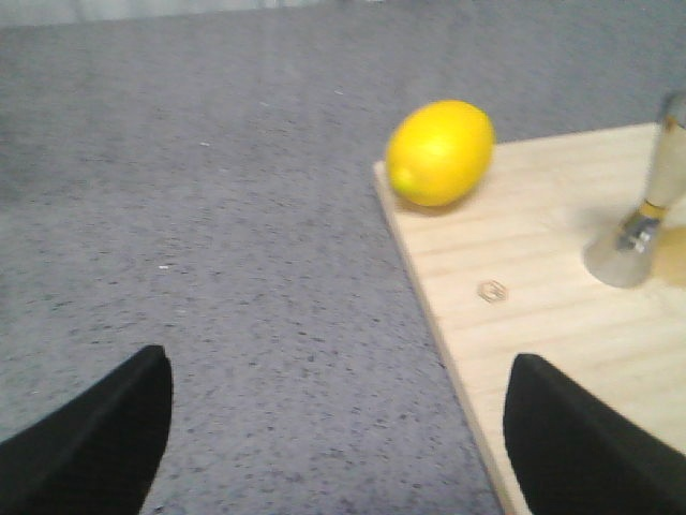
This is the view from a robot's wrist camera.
(1) Width of the lemon please. Use cm. No need to be exact.
Solution: I'd say 6 centimeters.
(2) I'd like the distance from the camera to the lemon. Use cm. No need to be exact.
Solution: Around 33 centimeters.
(3) In the actual world, the lemon at pixel (440, 150) is how far from the jigger at pixel (617, 258), in cm? No need to be exact.
Solution: roughly 12 centimeters
